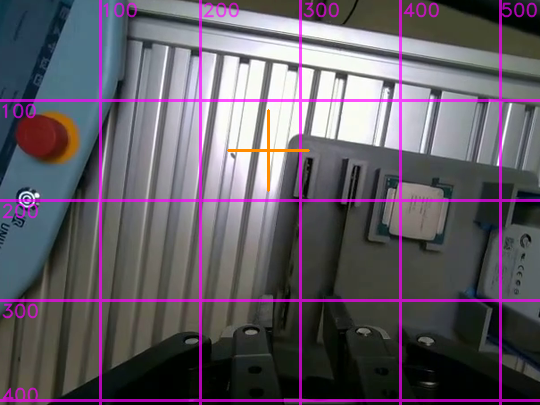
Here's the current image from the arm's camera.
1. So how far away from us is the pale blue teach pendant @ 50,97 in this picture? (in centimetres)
approx. 25.1 centimeters
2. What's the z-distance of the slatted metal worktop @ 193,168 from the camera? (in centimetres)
approx. 29.3 centimeters
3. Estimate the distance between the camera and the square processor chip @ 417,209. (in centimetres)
approx. 27.1 centimeters
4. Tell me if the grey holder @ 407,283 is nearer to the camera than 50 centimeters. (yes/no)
yes
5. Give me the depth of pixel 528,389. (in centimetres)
approx. 7.6 centimeters
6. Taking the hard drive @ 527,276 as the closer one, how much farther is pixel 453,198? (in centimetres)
approx. 4.0 centimeters
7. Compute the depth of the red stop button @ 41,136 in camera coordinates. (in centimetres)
approx. 23.5 centimeters
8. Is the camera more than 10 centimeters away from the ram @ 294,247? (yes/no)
yes
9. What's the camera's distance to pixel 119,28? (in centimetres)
approx. 25.3 centimeters
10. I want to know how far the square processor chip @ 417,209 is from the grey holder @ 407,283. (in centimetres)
approx. 6.4 centimeters
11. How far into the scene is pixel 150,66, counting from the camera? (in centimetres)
approx. 28.8 centimeters
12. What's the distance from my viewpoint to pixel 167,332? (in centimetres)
approx. 30.1 centimeters
